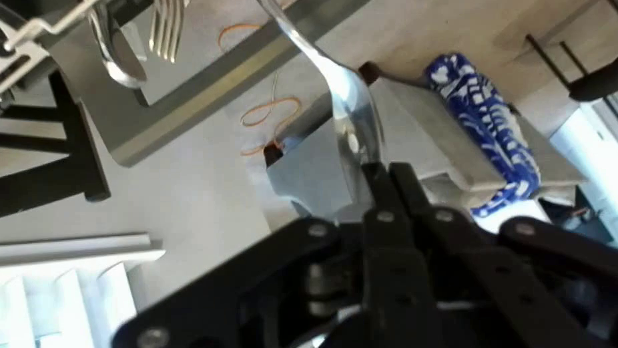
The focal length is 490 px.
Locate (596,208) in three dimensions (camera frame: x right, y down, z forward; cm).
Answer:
(244.3, 28.6, 422.1)

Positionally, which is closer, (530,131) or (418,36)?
(418,36)

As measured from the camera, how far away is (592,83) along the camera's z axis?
2582 millimetres

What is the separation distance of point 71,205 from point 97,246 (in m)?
0.089

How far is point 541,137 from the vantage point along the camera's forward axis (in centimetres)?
287.8

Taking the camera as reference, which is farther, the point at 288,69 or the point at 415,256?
the point at 288,69

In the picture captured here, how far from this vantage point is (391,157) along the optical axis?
2145mm

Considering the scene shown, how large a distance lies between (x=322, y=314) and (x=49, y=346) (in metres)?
0.826

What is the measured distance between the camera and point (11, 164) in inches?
26.07

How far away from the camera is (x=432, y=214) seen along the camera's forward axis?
131 mm

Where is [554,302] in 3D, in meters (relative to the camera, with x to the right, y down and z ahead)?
(0.044, 0.023, 0.090)

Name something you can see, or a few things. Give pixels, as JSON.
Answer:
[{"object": "spoon", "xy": [353, 106]}]

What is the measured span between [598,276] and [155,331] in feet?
0.299

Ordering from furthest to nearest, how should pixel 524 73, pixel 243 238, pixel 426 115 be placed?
pixel 524 73
pixel 426 115
pixel 243 238

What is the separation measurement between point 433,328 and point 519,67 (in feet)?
10.328

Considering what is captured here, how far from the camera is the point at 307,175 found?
8.013 ft

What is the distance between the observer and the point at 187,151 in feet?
3.707

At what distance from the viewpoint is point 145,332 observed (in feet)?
0.288
